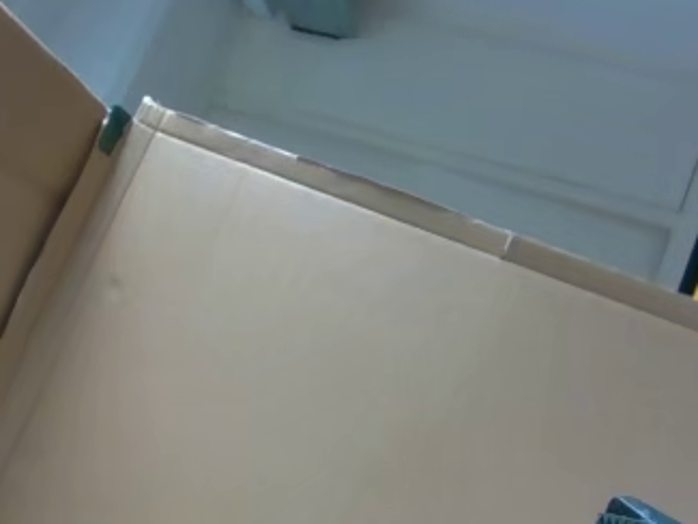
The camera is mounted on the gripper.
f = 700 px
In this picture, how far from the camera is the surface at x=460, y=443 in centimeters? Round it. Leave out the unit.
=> 78
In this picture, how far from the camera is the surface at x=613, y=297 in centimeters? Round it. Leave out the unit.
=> 79
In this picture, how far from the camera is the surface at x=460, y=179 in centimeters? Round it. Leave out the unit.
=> 246
